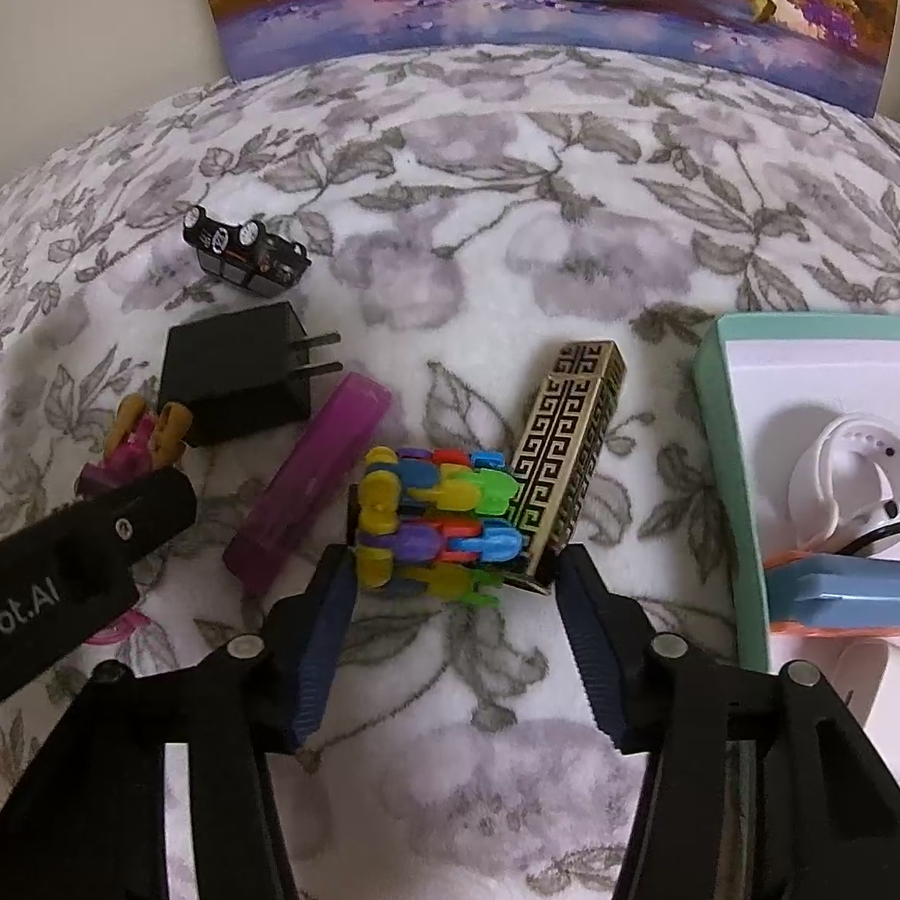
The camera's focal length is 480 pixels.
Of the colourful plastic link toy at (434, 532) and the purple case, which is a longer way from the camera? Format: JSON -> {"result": "purple case"}
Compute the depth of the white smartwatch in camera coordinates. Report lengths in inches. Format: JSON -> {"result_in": 4.2}
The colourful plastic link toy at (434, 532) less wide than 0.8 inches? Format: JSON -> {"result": false}
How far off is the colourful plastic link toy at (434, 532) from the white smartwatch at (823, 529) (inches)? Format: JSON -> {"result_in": 4.5}
